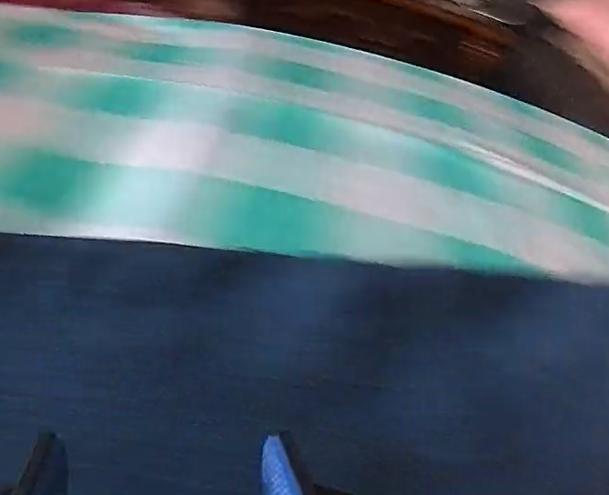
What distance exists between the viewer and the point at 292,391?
182mm

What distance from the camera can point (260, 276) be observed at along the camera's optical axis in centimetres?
21.8

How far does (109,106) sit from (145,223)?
13.1 centimetres

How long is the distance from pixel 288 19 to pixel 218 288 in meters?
1.01

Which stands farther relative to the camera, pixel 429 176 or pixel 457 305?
pixel 429 176

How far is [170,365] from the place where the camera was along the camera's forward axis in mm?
177

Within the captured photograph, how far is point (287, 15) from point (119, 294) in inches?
40.22

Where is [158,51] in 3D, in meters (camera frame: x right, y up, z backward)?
(-0.117, 0.170, -0.450)

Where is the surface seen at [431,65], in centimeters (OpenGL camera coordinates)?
(28.6, 38.9, -115.4)

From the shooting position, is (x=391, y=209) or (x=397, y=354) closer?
(x=397, y=354)

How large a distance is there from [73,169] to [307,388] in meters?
0.17

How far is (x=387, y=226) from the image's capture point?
11.73 inches

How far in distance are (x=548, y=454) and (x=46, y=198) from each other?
0.25m

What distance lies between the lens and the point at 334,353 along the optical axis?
0.20 m

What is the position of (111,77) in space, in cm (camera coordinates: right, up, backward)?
(-13.6, 12.8, -38.3)

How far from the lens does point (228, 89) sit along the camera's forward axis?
39.9 cm

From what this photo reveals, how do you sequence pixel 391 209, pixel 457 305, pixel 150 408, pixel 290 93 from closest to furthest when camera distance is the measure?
pixel 150 408 → pixel 457 305 → pixel 391 209 → pixel 290 93

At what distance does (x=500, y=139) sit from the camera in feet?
1.51

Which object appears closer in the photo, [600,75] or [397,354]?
[397,354]

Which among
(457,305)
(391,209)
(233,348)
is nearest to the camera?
(233,348)

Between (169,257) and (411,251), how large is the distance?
0.13m

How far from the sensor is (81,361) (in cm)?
16.9

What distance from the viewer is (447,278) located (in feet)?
0.81
